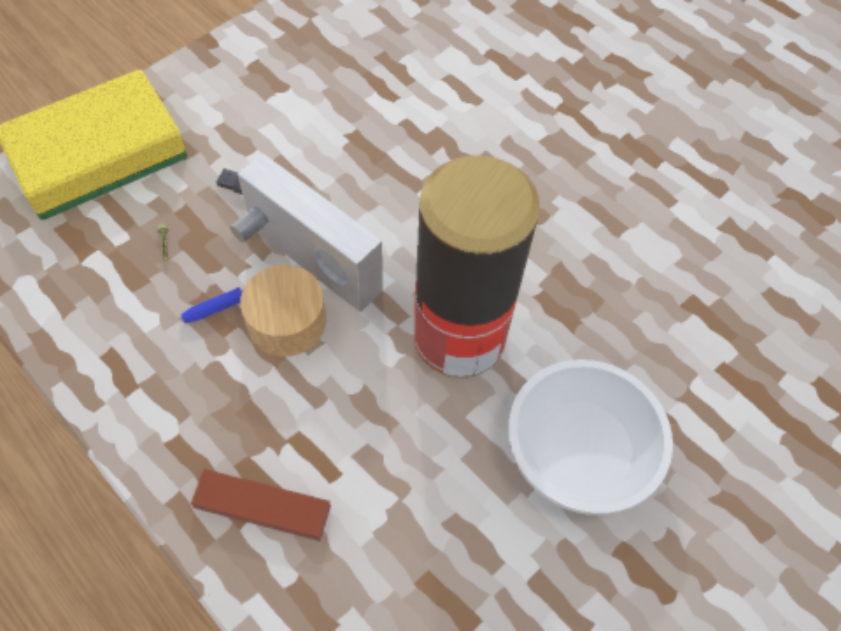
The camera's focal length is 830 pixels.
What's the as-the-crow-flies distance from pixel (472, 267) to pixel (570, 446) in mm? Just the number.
133
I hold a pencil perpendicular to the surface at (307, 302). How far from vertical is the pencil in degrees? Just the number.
0
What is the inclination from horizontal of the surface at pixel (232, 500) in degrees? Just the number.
0
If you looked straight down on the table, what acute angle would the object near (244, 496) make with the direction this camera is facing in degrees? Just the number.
80
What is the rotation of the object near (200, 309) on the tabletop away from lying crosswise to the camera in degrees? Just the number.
28
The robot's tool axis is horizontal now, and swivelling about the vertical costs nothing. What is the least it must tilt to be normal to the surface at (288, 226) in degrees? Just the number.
0
